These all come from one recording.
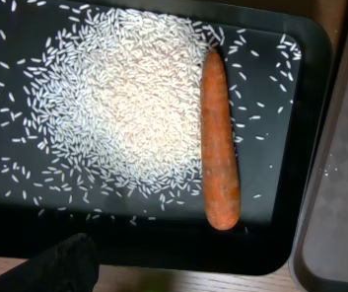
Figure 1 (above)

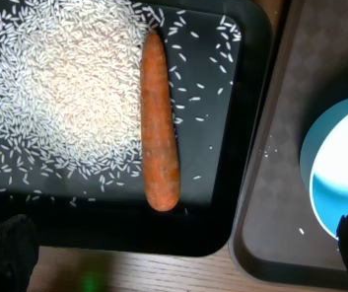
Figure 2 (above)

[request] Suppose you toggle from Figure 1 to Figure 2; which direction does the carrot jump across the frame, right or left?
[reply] left
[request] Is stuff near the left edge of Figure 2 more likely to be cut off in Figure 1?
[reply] no
